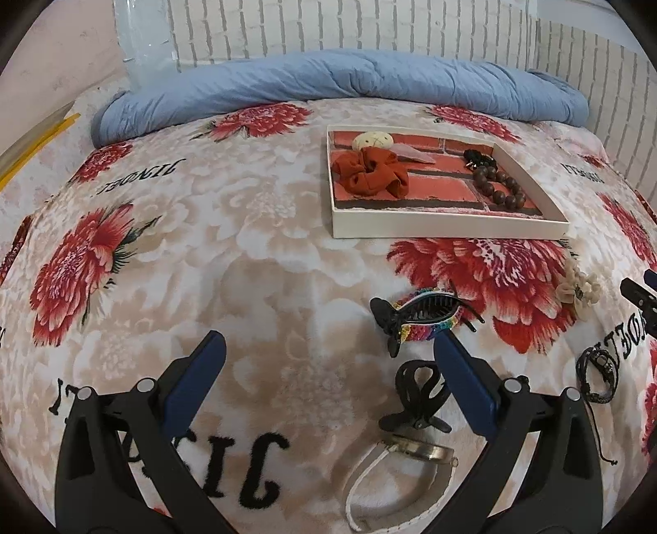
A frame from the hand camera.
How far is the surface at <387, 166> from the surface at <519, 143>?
Around 51.7 cm.
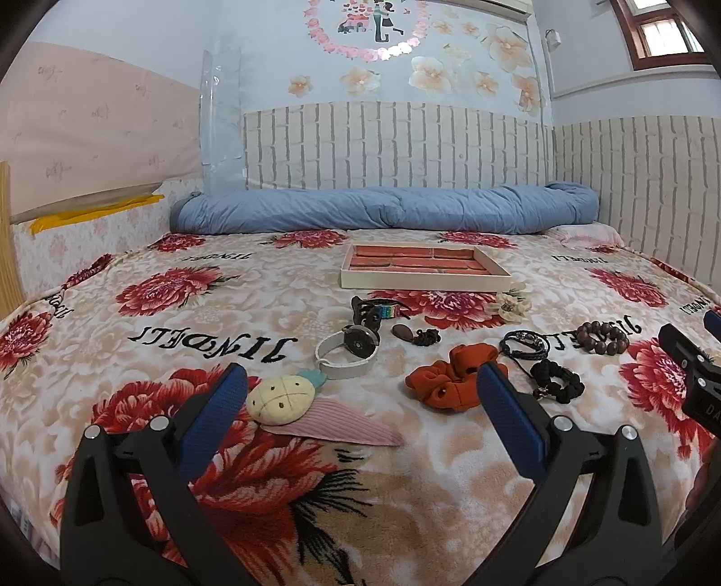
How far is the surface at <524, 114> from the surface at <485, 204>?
Around 84.5 cm.
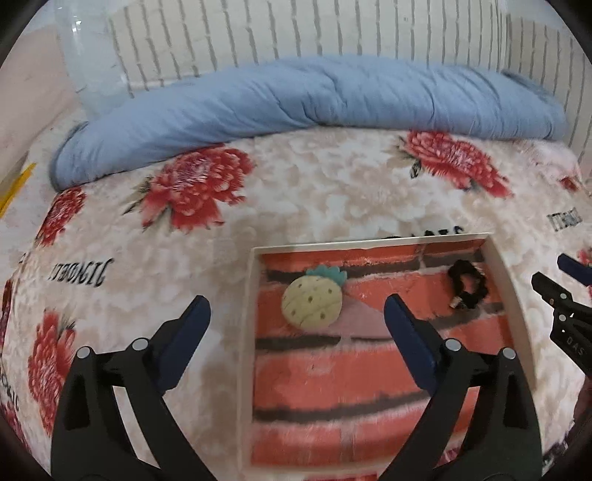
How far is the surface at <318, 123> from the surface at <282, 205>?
Around 27.3 cm.
